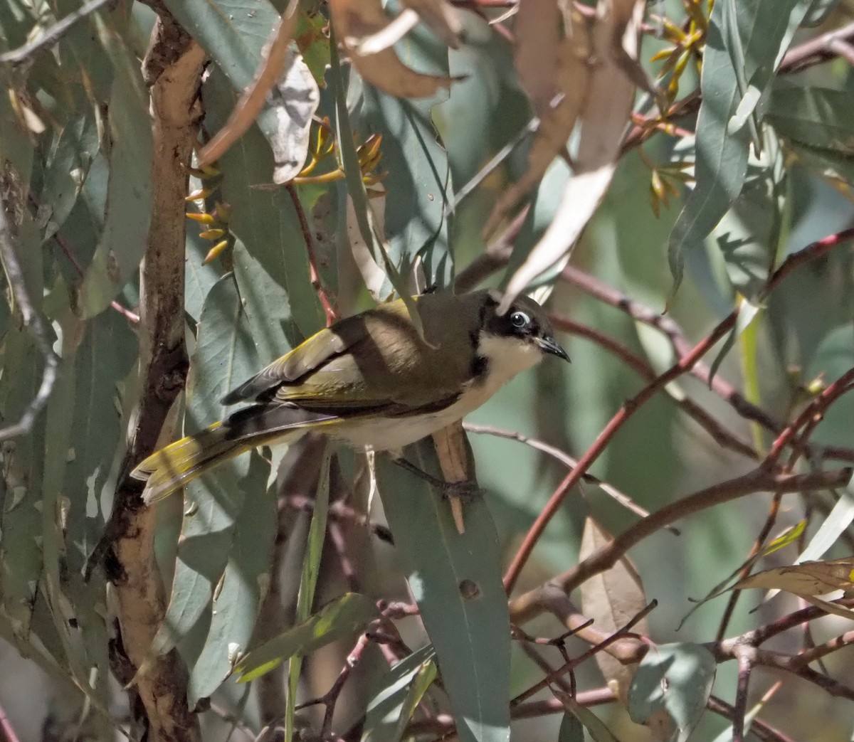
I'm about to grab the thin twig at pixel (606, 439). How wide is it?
0.4 centimeters

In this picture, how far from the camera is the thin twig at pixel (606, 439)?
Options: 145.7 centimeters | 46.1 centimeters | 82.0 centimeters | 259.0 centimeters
46.1 centimeters

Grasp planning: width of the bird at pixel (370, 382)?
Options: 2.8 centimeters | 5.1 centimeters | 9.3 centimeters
5.1 centimeters

